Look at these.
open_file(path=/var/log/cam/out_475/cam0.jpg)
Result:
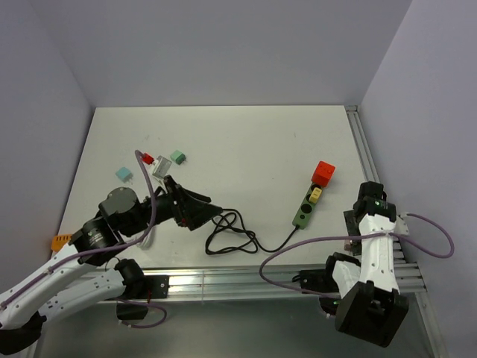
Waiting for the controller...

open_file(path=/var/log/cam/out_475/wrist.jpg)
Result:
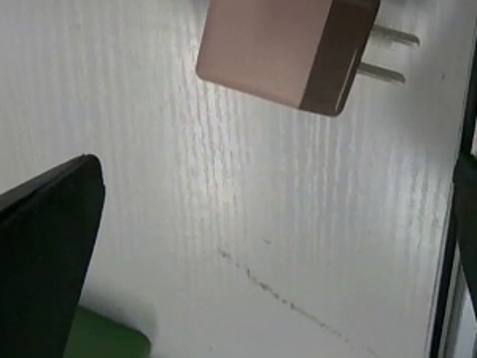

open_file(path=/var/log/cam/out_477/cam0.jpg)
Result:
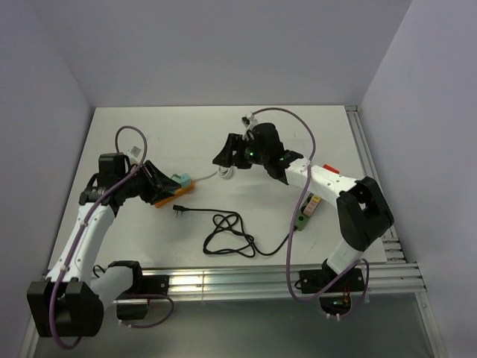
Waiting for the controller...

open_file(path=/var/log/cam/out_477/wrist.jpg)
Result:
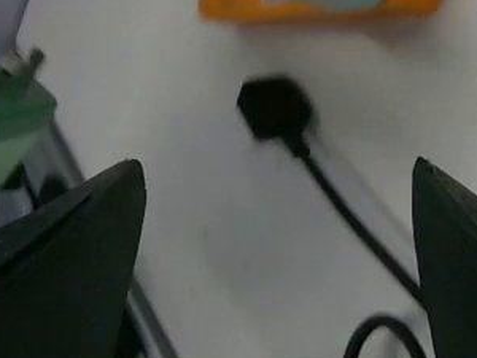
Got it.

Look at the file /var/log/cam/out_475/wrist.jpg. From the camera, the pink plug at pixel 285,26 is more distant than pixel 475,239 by 3.9cm.
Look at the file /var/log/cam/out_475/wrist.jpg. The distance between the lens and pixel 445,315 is 25.7cm.
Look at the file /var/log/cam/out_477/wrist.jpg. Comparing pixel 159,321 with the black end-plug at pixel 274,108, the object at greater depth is pixel 159,321.
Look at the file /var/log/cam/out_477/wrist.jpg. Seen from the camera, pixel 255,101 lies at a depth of 34.9cm.
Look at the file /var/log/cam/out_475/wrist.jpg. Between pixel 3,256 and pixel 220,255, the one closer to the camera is pixel 3,256.
